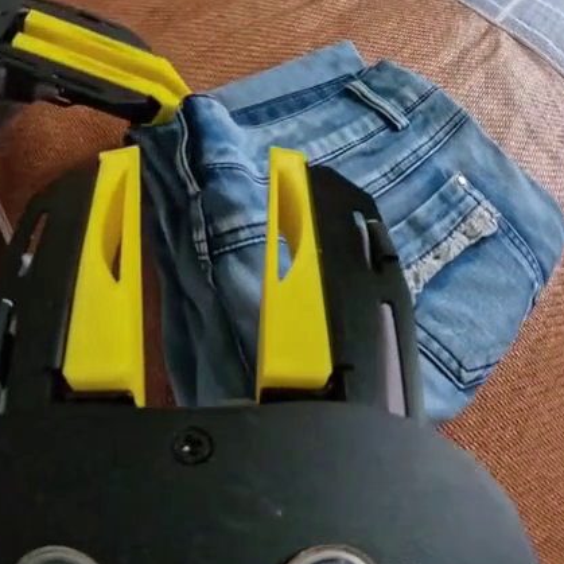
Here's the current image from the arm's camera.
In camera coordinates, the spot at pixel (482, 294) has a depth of 15.8 in.
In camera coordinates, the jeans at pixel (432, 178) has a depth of 17.2 in.
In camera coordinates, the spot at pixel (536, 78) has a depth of 24.8 in.
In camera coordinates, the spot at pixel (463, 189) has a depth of 17.2 in.
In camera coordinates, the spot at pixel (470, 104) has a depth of 22.2 in.
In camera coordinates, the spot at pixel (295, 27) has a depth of 21.9 in.
